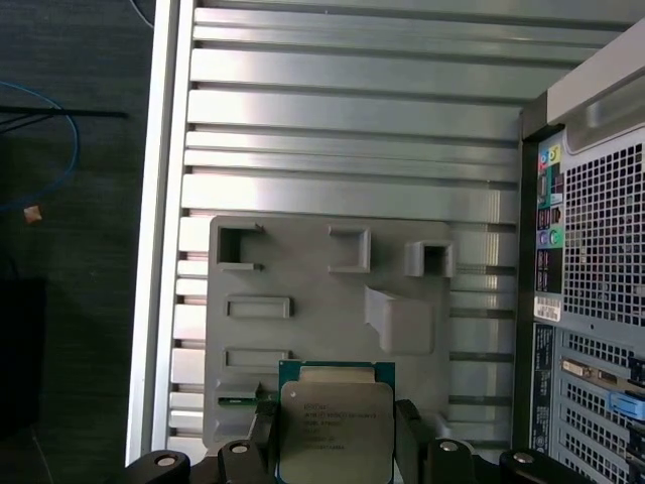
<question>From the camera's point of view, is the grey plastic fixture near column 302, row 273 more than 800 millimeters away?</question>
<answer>no</answer>
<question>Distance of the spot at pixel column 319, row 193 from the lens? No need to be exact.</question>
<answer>366 millimeters</answer>
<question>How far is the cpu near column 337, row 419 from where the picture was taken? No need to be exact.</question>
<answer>144 millimeters</answer>
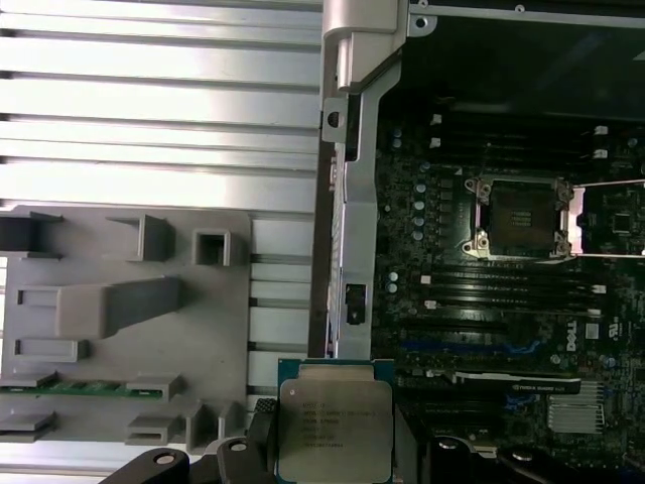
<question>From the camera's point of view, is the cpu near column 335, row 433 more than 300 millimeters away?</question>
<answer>no</answer>
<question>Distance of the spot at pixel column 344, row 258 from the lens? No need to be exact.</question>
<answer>195 millimeters</answer>
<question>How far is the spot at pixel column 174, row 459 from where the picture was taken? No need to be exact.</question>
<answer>96 millimeters</answer>
